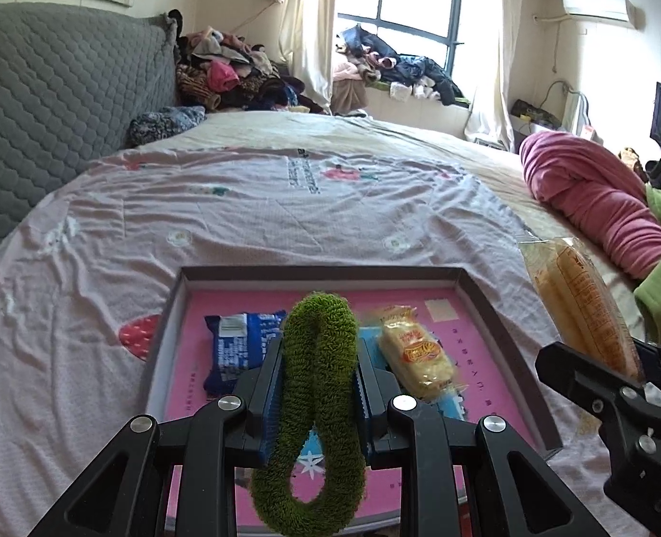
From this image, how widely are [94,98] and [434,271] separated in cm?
99.3

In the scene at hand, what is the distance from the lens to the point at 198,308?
0.847ft

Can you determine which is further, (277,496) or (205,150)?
(205,150)

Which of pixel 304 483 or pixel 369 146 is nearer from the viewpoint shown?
pixel 304 483

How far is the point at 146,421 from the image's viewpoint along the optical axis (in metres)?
0.062

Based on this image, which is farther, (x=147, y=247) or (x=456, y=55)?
(x=456, y=55)

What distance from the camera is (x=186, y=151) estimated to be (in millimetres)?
597

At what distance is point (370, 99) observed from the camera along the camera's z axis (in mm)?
2281

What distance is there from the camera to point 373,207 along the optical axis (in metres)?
0.452

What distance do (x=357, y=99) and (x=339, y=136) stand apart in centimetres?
163.9

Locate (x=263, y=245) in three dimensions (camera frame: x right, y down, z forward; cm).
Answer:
(-8.0, -2.8, 34.6)

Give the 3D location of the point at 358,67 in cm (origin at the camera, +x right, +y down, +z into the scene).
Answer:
(25.2, -169.8, 208.1)

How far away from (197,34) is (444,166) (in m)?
1.706

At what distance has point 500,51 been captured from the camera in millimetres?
1782

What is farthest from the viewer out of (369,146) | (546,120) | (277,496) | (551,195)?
(546,120)

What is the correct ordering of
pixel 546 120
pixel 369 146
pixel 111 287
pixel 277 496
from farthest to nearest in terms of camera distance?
pixel 546 120
pixel 369 146
pixel 111 287
pixel 277 496

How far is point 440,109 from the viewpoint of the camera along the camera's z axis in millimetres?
2371

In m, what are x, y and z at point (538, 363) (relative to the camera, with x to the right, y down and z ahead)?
(0.090, 0.041, 0.100)

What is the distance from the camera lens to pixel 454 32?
2.335 m

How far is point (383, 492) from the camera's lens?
15.3cm

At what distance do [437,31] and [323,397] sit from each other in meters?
3.730

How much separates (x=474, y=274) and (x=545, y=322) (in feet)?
0.383

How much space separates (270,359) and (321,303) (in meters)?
0.029
